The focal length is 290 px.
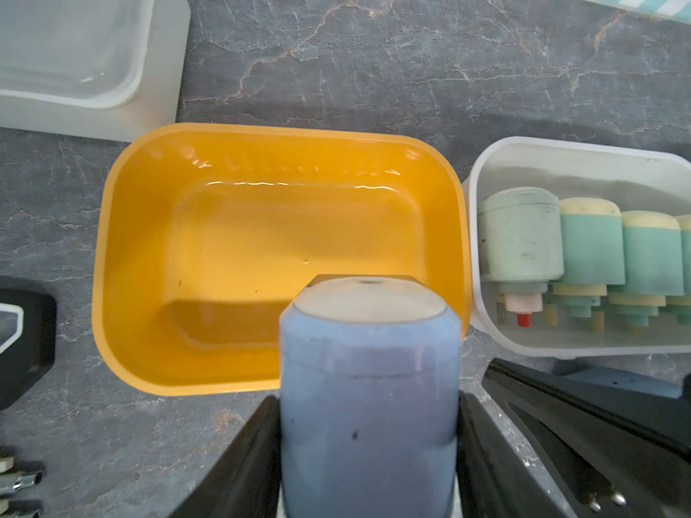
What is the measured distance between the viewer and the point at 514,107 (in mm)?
304

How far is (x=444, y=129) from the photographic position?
0.958 feet

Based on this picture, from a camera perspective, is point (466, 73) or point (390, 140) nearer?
point (390, 140)

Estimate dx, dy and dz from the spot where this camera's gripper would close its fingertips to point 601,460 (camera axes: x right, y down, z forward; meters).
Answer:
(0.105, 0.034, 0.024)

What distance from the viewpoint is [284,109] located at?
0.277 m

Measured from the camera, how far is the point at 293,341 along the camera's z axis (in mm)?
75

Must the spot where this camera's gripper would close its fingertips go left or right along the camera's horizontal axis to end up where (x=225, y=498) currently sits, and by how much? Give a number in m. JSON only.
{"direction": "left", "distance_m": 0.032}

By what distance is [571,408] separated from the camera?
0.131 meters

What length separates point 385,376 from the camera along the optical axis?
0.226 ft

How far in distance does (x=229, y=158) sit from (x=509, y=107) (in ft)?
0.960

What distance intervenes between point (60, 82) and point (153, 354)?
0.528 feet

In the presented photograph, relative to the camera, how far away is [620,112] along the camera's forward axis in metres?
0.319

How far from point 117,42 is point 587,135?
43.5 cm

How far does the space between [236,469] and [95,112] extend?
23.0cm

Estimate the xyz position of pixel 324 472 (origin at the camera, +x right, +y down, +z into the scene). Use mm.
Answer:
(-5, 49, 73)

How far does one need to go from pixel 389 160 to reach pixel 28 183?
0.292 m

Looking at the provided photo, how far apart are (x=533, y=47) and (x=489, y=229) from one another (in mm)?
257

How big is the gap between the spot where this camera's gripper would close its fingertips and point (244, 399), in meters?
0.185

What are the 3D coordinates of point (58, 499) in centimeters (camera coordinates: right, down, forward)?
(-20.6, 16.2, 22.8)

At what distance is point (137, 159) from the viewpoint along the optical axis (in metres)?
0.199

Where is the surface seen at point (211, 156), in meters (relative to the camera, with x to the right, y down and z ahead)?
(-0.104, -0.076, 0.233)

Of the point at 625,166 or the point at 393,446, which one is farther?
the point at 625,166

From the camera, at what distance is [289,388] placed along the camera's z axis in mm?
78

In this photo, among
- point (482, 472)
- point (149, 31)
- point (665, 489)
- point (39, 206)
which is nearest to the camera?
point (482, 472)

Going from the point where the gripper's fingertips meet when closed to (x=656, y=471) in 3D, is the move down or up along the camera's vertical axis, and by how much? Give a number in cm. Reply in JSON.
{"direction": "down", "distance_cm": 3.2}

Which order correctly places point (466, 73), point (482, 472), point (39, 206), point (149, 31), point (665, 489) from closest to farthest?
point (482, 472) → point (665, 489) → point (149, 31) → point (39, 206) → point (466, 73)

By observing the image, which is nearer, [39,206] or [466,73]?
[39,206]
